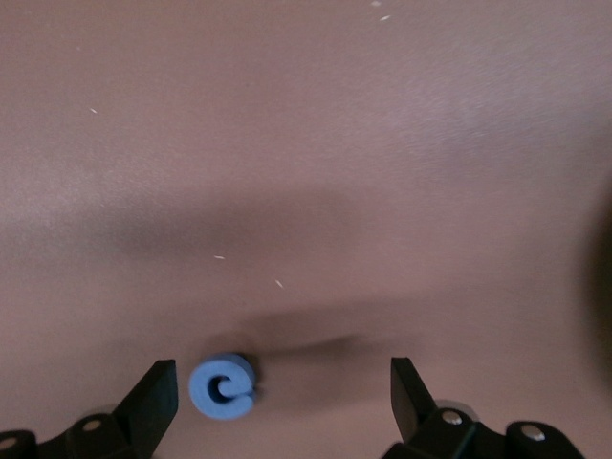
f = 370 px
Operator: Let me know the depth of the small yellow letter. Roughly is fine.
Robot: no small yellow letter in view
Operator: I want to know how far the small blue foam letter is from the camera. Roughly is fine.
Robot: 18cm
